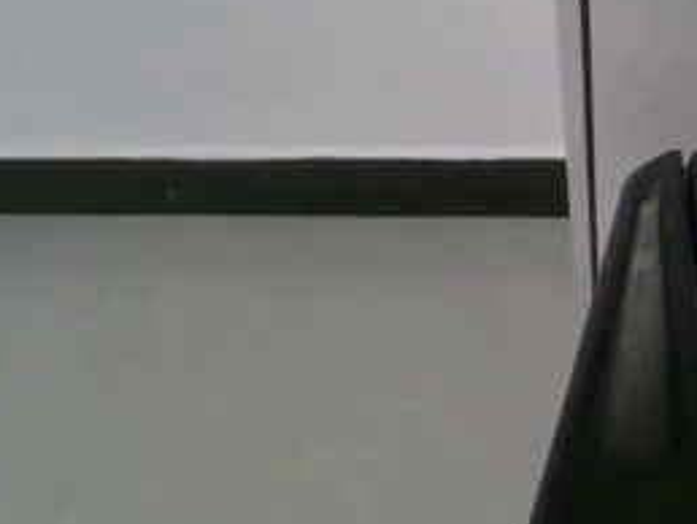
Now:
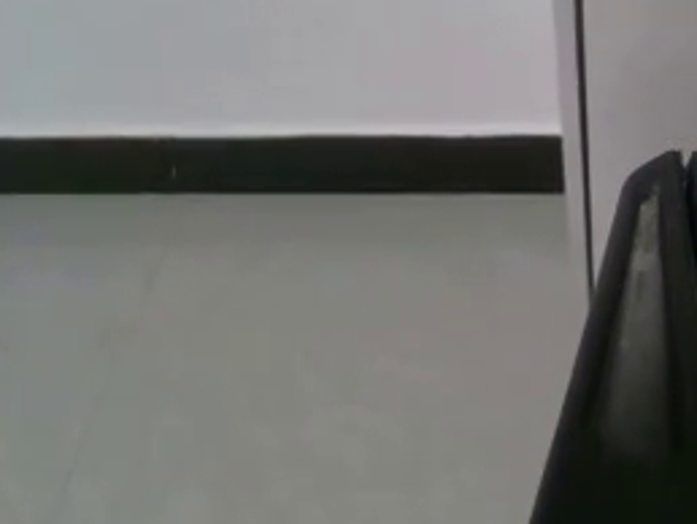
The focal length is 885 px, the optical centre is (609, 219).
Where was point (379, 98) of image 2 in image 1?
[380, 122]
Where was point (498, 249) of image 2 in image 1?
[501, 277]
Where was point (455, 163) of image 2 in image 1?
[458, 188]
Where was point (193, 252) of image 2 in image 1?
[189, 277]
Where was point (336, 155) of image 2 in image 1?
[336, 179]
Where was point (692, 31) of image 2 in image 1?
out of view
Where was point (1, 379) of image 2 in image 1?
out of view
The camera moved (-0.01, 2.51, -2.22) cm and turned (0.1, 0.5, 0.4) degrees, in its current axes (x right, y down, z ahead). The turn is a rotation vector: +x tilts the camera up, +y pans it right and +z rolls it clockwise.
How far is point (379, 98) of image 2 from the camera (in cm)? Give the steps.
Same point in image 1: (380, 122)
Lens distortion: small
Corrected for the turn = (380, 122) rotated by (-0.1, -0.5, -0.4) degrees = (371, 125)
Parallax in y = 125 - 98 = 27 px
Pixels from centre = 125 - 219 = -94 px
Depth = (focal length · move down - pixels from centre · move ahead) / parallax = (885 · 2.51 - (-94) · (-2.22)) / 27 = (2221.35 - 208.68) / 27 = 2012.67 / 27 = 74.5 cm
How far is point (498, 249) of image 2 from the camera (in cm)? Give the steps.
Same point in image 1: (501, 277)
Lens distortion: small
Corrected for the turn = (501, 277) rotated by (-0.1, -0.5, -0.4) degrees = (494, 279)
Parallax in y = 279 - 249 = 30 px
Pixels from centre = 279 - 219 = 60 px
Depth = (focal length · move down - pixels from centre · move ahead) / parallax = (885 · 2.51 - 60 · (-2.22)) / 30 = (2221.35 - (-133.2)) / 30 = 2354.55 / 30 = 78.5 cm
